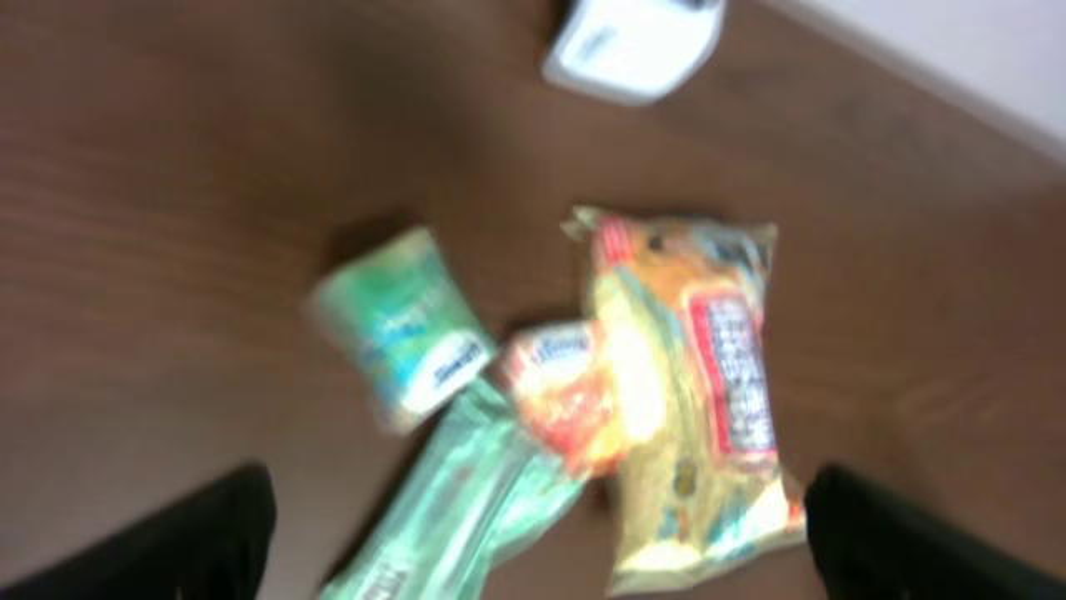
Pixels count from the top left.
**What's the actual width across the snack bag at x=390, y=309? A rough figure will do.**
0.05 metres.

